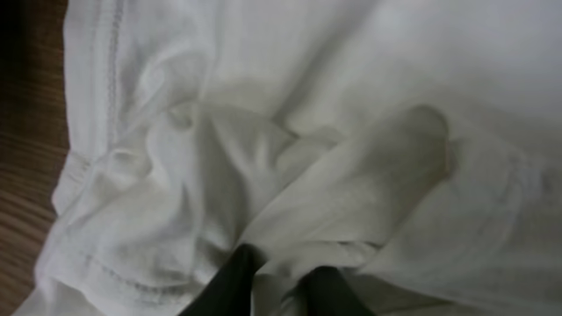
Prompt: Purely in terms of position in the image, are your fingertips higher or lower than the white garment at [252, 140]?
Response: The fingertips are lower in the image.

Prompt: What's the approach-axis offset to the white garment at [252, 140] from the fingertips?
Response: Along the gripper's pointing direction, the white garment lies ahead of the fingertips by 0.008 metres.

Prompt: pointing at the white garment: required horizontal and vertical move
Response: You point straight at the white garment after moving 0.008 metres left and 0.040 metres up.

